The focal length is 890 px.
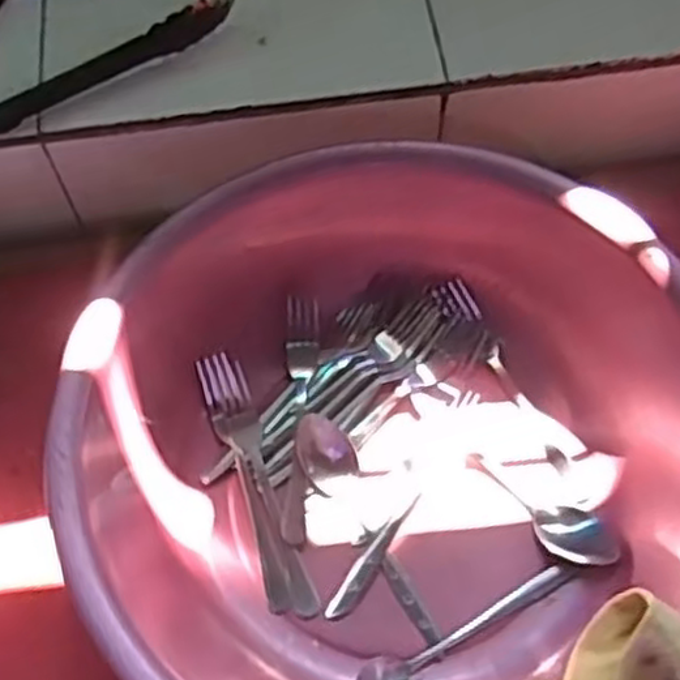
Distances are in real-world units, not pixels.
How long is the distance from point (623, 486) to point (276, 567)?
23.5 cm

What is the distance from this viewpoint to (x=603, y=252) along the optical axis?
1.874ft

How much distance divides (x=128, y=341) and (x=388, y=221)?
0.212 metres

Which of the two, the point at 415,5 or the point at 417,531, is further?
the point at 415,5

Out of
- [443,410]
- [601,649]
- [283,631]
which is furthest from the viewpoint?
[443,410]

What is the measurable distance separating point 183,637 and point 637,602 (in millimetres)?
264

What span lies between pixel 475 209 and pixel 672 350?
163 mm

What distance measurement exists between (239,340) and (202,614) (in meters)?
0.188

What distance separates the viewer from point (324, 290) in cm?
66.6

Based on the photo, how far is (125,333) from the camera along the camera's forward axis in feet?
1.840

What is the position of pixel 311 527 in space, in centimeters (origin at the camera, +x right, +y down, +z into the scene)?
(-1.9, 12.5, 60.0)

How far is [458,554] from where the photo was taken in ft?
1.951

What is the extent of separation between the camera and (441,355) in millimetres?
651

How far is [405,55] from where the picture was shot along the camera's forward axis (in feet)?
2.196

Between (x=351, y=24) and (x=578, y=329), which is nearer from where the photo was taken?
(x=578, y=329)

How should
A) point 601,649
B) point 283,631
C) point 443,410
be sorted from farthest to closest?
point 443,410, point 283,631, point 601,649

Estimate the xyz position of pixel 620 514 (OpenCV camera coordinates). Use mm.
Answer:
(184, 114, 599)

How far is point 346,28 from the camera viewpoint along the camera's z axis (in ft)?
2.257

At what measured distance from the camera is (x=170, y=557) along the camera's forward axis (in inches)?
22.02

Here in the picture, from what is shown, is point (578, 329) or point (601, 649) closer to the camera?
point (601, 649)

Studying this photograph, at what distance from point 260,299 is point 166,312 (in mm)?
77

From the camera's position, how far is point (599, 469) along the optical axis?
2.004 feet

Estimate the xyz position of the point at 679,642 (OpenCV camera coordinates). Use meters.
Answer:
(0.144, 0.129, 0.393)
